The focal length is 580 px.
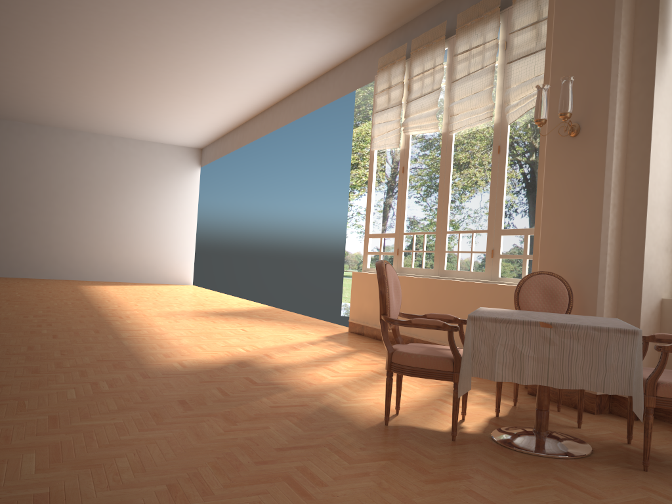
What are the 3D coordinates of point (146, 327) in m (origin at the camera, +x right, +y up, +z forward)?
(-2.22, -0.80, 6.80)

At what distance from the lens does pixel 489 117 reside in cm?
565

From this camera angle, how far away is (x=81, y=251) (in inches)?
616

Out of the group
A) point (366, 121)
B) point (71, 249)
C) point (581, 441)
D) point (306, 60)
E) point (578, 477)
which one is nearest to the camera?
point (578, 477)

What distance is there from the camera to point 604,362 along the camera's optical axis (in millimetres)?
2683

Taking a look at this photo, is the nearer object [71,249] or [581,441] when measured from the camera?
[581,441]

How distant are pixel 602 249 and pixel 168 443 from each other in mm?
2970

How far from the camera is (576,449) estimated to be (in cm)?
297

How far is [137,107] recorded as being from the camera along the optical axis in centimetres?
1261

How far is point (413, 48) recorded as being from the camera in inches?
274

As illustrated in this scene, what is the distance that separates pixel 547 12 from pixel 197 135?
37.8 ft

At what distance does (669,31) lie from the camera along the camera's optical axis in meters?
3.84

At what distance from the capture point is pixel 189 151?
55.4 feet

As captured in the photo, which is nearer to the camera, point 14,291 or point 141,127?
point 14,291

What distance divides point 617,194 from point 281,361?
9.79 feet

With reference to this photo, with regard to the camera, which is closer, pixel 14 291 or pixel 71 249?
pixel 14 291

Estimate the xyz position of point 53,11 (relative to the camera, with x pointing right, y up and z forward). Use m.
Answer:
(-3.76, 3.30, 7.75)

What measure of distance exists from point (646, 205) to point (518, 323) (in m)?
1.63

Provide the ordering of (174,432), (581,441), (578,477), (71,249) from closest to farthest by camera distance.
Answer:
(578,477) < (174,432) < (581,441) < (71,249)

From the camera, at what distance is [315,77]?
9.81m

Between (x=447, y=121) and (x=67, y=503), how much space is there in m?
5.36

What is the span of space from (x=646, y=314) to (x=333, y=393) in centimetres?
213

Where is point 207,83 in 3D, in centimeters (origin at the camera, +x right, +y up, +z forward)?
(-234, 318, 1055)
